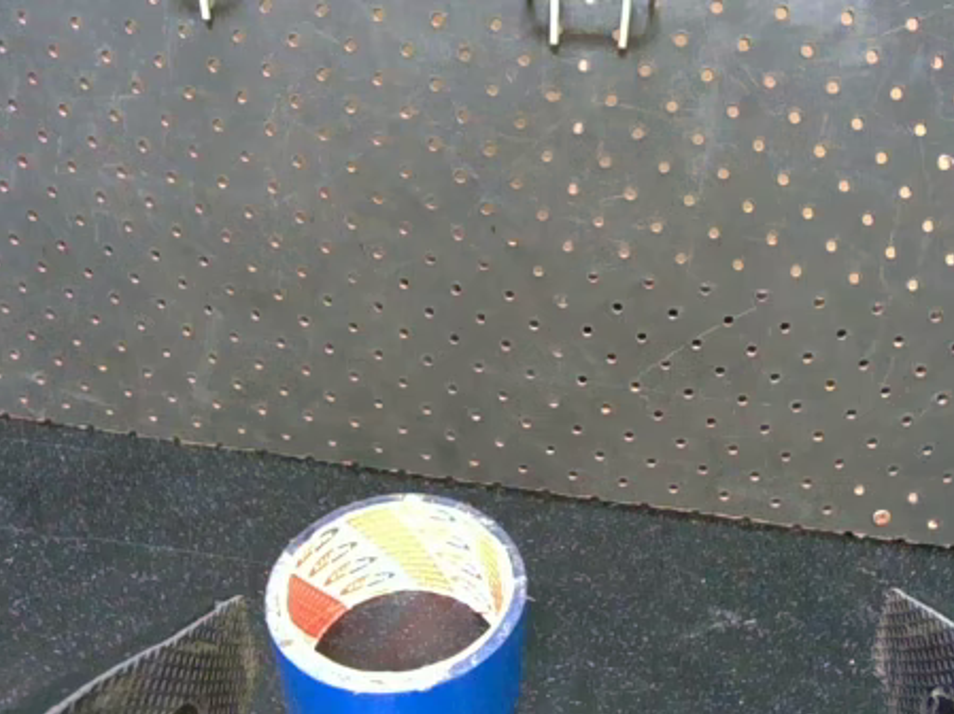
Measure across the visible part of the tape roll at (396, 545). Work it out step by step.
True size ≈ 8.3 cm
Opposite edges: (271, 631), (521, 627)
Size in the image = √((521 - 271)² + (631 - 627)²) = 250 px
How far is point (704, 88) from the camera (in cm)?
28.3
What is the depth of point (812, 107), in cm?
28.0
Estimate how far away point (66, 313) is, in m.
0.37
